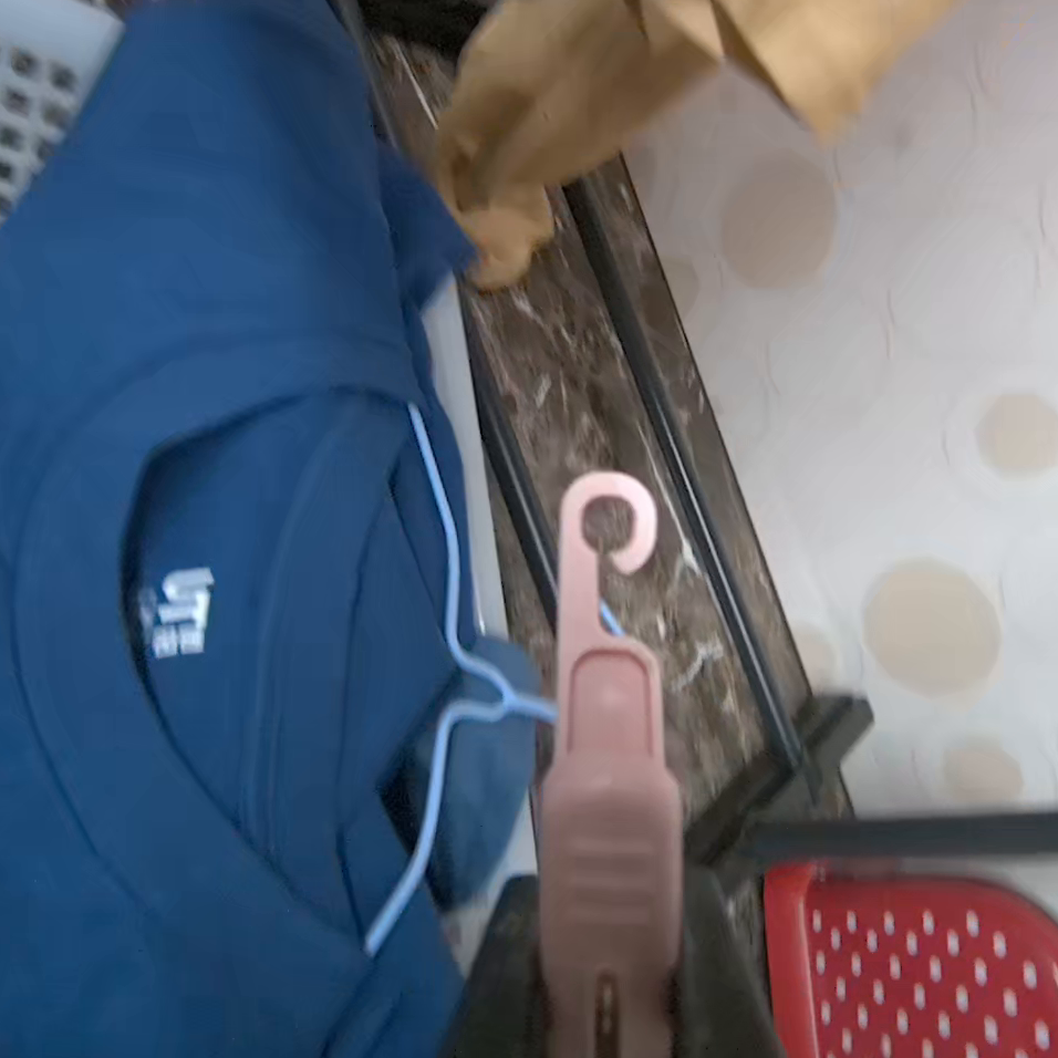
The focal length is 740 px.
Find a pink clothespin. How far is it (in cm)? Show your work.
Pixel: (608, 804)
Opposite edges: (540, 813), (681, 813)
Size in pixels = 681 - 540 = 141 px
True size ~ 1.4 cm
Distance from the camera = focal length * true size / size in pixels = 740 * 1.4 / 141 = 7.3 cm
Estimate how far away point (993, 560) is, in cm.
55.8
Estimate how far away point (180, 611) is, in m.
0.196
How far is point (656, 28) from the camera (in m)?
0.206
